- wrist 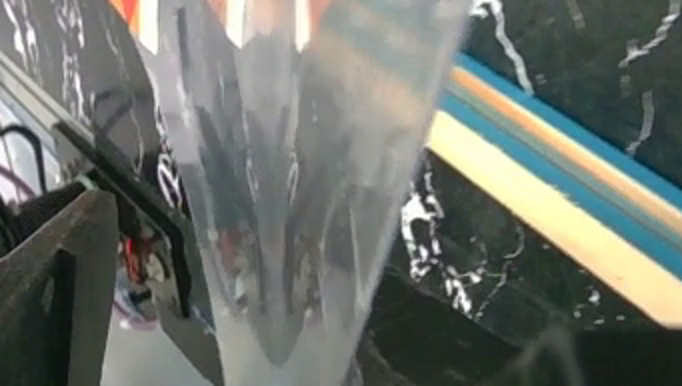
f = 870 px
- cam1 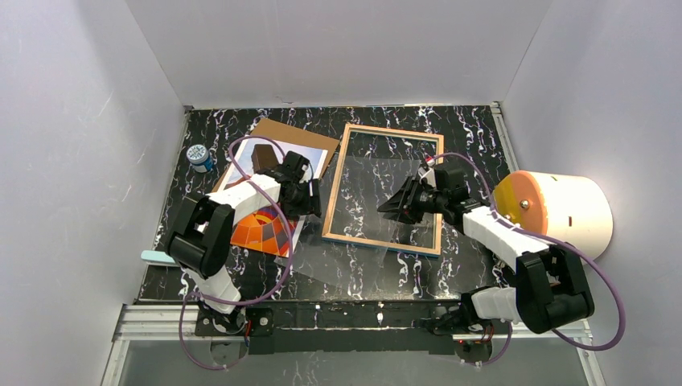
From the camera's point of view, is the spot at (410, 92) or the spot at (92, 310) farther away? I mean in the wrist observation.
The spot at (410, 92).
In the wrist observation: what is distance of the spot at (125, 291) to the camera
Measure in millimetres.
Approximately 651 mm.
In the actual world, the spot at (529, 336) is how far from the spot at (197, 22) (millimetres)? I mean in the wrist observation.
Approximately 200 mm.
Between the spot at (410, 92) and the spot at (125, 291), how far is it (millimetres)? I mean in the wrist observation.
Approximately 431 mm.
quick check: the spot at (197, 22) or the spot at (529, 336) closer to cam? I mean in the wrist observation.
The spot at (529, 336).
